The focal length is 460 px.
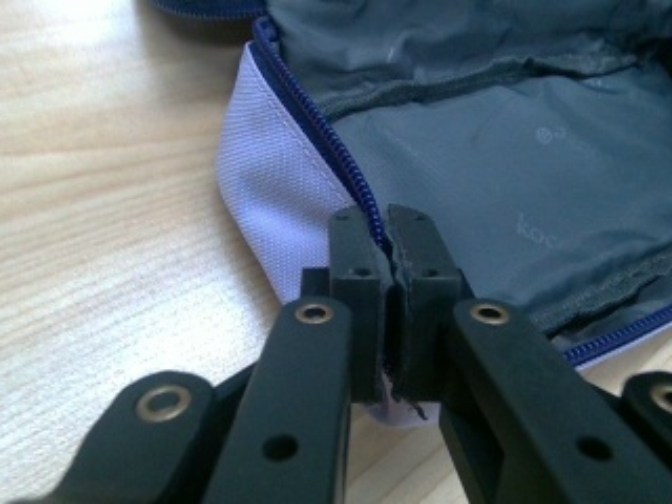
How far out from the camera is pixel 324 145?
0.104m

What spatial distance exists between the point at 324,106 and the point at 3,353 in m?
0.115

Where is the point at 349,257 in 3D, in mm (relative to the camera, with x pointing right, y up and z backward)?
(3, -1, -86)

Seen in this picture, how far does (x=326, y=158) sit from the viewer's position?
10.5cm

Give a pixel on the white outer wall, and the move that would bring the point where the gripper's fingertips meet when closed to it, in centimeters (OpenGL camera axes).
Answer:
(280, 198), offset (-2.1, 0.9, -0.8)

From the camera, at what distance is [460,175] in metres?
0.158

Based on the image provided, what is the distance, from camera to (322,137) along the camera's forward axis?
0.340ft

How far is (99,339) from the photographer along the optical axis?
11.7 centimetres

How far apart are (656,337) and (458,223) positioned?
0.080 m

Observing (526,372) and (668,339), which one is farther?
(668,339)

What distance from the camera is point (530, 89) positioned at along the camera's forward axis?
18.5 centimetres

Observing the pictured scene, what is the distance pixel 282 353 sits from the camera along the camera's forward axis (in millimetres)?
66

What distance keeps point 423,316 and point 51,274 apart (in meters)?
0.100

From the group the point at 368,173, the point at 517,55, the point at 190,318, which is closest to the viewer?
the point at 190,318

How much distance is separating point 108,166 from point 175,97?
34mm

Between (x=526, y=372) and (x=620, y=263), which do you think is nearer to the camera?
(x=526, y=372)

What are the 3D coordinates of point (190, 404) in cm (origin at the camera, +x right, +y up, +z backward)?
(-1.9, -2.0, -6.0)

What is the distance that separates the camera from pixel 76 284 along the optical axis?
12.2 centimetres
